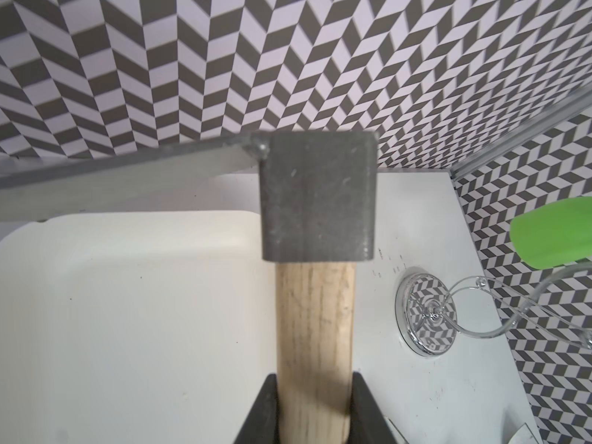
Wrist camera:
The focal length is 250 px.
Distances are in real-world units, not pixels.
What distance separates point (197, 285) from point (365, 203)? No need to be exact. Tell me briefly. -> Somewhere around 31 centimeters.
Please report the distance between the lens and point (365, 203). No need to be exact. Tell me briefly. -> It's roughly 8 centimeters from the lens.
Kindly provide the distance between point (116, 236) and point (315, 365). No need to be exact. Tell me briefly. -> Estimated: 32 centimeters.
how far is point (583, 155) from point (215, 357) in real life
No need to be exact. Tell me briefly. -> approx 77 centimeters
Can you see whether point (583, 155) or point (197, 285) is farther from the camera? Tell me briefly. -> It's point (583, 155).
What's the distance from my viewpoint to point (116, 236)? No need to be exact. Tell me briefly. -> About 31 centimeters from the camera.
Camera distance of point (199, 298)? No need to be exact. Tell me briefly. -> Close to 33 centimeters.
